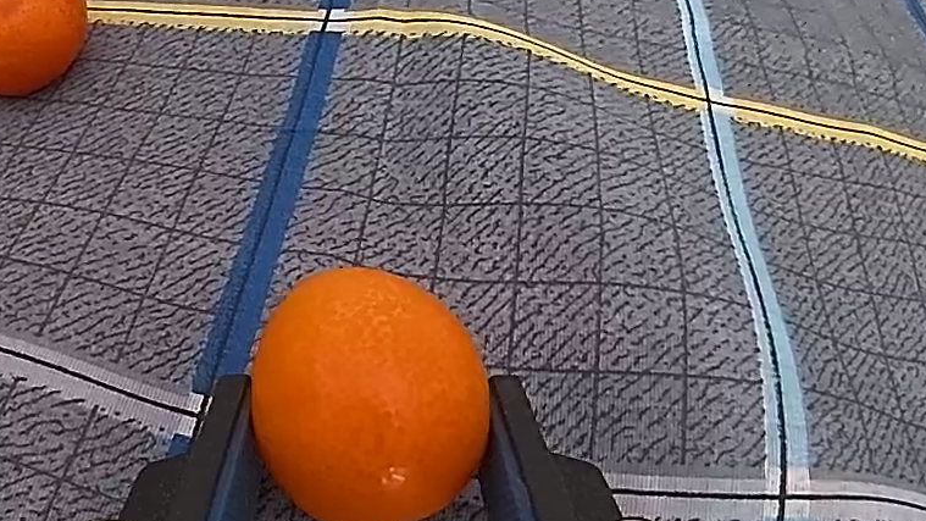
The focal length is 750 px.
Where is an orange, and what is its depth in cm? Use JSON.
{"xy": [373, 355], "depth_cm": 10.0}
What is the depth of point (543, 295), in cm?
14.3
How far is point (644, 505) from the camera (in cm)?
11.6
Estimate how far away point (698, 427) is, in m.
0.124
